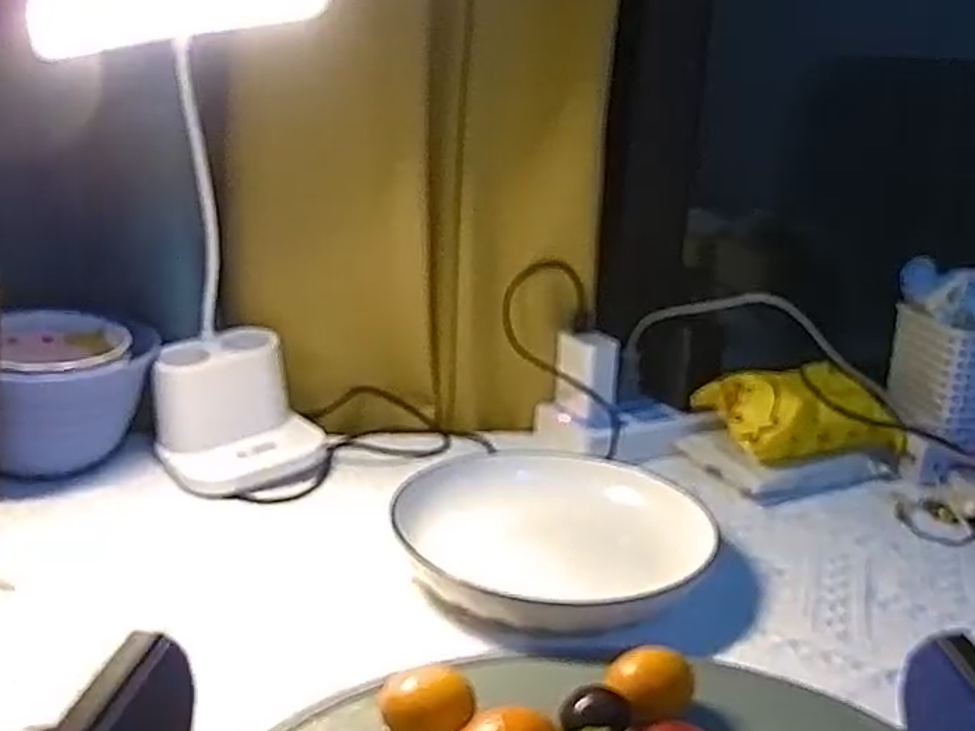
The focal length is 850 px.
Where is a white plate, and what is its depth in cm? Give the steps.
Position in the image: (561, 544)
Endpoints: (398, 538), (717, 548)
Span in the image = sqrt((717 - 398)**2 + (548 - 538)**2) = 319 px
Actual span ~ 17.2 cm
Depth = focal length * actual span / span in the image = 850 * 17.2 / 319 = 45.8 cm
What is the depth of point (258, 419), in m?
0.554
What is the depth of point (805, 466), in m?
0.582
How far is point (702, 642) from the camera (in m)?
0.407
